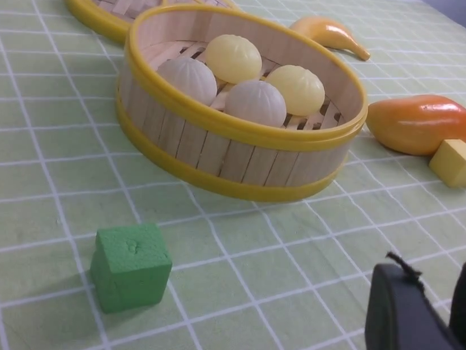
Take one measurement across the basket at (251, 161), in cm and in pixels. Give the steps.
Physical size ~ 19.1 cm
Edge pixels: (123, 67), (350, 142)
Size in the image = sqrt((350 - 123)**2 + (142 - 67)**2) = 239 px
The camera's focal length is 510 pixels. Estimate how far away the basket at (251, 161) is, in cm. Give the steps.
Depth = focal length * physical size / size in the image = 510 * 19.1 / 239 = 40.8 cm
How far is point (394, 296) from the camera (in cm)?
9.8
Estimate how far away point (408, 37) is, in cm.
88.0
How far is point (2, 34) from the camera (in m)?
0.481
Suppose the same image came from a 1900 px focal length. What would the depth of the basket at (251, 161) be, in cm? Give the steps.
Depth = focal length * physical size / size in the image = 1900 * 19.1 / 239 = 151.8 cm
